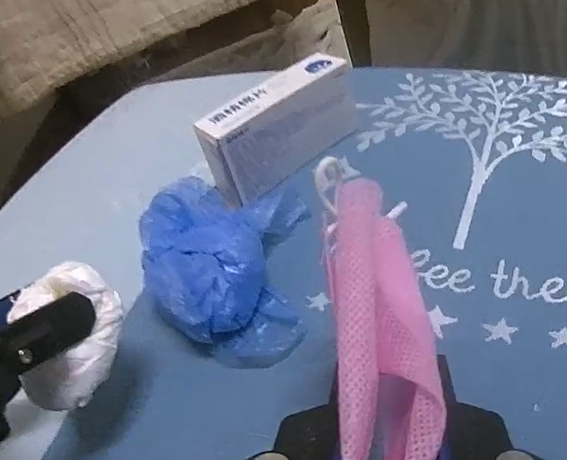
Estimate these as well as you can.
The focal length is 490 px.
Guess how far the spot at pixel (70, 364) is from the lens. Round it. approximately 7 inches
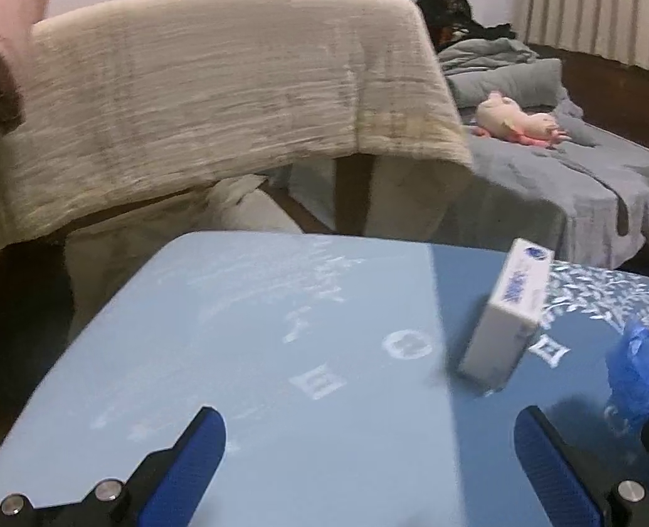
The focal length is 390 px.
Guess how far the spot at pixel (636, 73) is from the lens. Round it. approximately 68 inches
